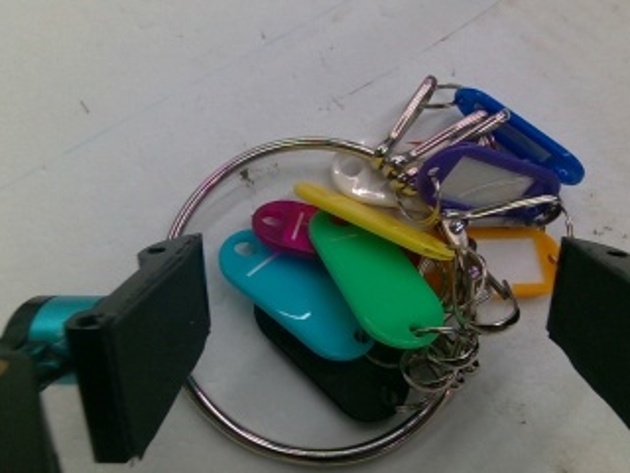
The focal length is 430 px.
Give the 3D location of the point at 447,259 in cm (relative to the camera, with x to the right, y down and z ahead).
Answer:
(3.4, 0.6, 10.8)

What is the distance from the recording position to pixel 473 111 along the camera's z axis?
12.9 centimetres

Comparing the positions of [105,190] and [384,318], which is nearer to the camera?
[384,318]

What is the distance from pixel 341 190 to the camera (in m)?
0.13

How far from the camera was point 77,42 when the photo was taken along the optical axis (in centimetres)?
15.1

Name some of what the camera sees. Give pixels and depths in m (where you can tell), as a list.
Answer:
- blue tag (520,138): 0.125 m
- small split rings (455,341)

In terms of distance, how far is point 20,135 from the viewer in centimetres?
13.6

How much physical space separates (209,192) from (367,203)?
0.05 metres

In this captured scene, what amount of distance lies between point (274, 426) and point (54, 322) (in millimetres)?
60

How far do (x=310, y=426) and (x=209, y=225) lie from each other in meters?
0.06

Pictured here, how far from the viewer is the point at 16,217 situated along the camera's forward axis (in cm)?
12.6

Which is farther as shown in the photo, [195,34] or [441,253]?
[195,34]

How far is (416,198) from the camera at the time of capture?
0.398ft

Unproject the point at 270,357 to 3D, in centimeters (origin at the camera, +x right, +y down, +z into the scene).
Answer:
(-1.2, 3.2, 11.4)

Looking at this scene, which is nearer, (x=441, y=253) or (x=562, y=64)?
(x=441, y=253)

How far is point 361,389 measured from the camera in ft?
0.35

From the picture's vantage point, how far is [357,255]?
0.11 m

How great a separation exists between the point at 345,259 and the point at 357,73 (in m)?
0.08
